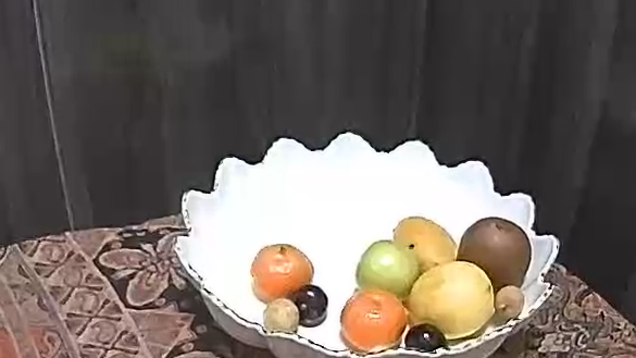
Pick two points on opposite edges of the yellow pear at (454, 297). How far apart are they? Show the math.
Physical size ≈ 5.2 cm
Endpoints: (438, 331), (472, 264)
Apparent size = sqrt((472 - 438)^2 + (331 - 264)^2) = 75 px
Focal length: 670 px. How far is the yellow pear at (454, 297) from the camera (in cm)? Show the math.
Distance = focal length * physical size / apparent size = 670 * 5.2 / 75 = 46.5 cm
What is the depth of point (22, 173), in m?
0.628
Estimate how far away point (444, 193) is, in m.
0.574
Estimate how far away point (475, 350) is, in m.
0.396
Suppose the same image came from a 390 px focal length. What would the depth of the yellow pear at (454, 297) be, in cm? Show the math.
Distance = focal length * physical size / apparent size = 390 * 5.2 / 75 = 27.0 cm
